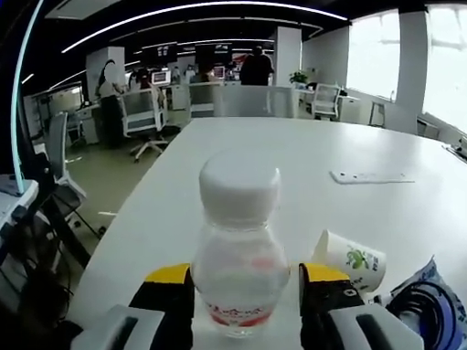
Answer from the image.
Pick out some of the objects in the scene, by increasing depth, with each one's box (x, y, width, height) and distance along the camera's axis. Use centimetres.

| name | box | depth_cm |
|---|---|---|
| white paper cup | [312, 230, 75, 62] | 15.9 |
| white power strip | [330, 171, 85, 14] | 41.7 |
| office chair | [215, 85, 83, 33] | 93.2 |
| office chair | [121, 88, 47, 75] | 201.9 |
| office chair | [186, 82, 36, 38] | 222.4 |
| computer monitor | [152, 71, 19, 15] | 264.6 |
| computer monitor | [213, 66, 12, 14] | 283.4 |
| office chair | [312, 83, 29, 38] | 286.9 |
| green potted plant | [290, 70, 18, 19] | 311.0 |

